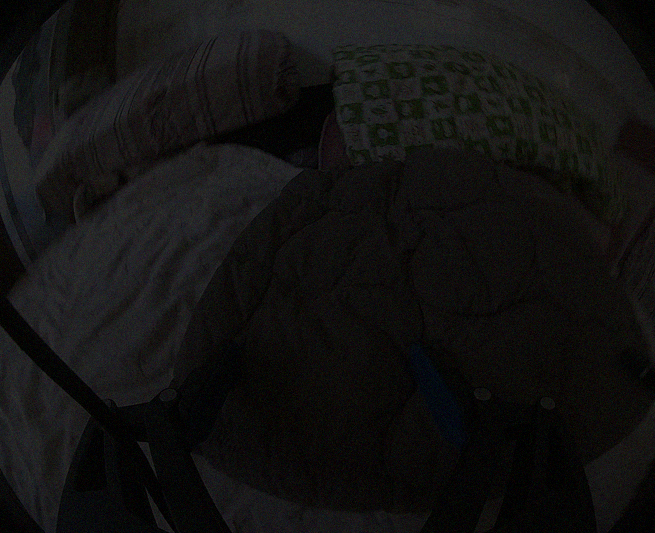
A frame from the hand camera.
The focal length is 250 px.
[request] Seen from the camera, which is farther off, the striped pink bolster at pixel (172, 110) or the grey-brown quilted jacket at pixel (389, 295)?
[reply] striped pink bolster
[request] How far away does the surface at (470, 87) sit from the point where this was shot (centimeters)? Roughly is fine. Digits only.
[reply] 26
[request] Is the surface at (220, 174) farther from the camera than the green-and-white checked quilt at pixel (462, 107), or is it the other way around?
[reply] surface at (220, 174)
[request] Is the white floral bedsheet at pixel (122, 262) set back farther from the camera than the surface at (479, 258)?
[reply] yes
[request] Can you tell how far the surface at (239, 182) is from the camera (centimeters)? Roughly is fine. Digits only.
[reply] 40
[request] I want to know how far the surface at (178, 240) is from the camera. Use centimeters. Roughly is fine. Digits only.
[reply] 30
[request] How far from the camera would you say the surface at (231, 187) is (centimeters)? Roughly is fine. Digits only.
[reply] 39
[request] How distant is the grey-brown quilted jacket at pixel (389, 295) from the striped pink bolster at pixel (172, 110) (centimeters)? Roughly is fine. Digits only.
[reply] 49
